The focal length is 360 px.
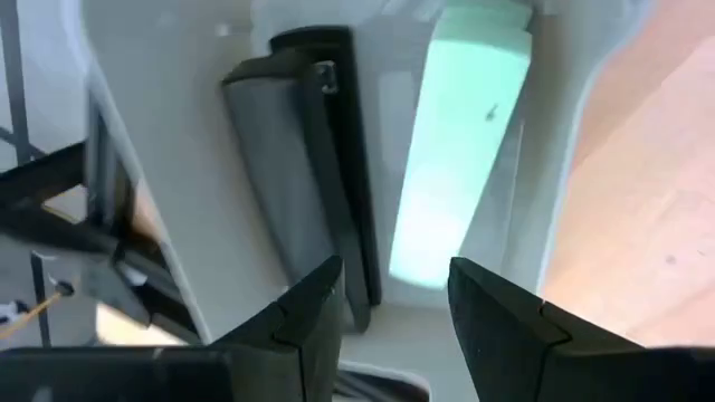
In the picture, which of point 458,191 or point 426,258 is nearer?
point 458,191

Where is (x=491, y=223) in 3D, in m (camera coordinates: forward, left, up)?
(0.183, -0.066, -0.009)

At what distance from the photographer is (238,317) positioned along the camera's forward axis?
15.7cm

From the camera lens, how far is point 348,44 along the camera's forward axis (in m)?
0.15

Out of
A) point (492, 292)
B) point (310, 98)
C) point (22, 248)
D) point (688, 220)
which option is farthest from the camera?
point (22, 248)

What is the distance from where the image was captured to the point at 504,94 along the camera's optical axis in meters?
0.10

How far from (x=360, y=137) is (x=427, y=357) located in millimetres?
110

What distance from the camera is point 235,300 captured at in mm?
156

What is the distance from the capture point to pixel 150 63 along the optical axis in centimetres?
11.8

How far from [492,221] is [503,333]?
0.12m

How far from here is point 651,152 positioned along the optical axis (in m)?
0.15

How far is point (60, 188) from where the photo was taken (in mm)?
241

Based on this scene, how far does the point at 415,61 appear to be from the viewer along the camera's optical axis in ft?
0.50

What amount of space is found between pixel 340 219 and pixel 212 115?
65 mm

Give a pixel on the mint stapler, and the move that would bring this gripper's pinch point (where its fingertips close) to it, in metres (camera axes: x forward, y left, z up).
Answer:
(458, 168), offset (0.014, -0.023, 0.032)

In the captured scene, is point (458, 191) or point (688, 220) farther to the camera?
point (688, 220)

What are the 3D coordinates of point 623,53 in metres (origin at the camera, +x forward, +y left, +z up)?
(0.136, -0.100, 0.058)

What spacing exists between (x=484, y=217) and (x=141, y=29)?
16.1cm
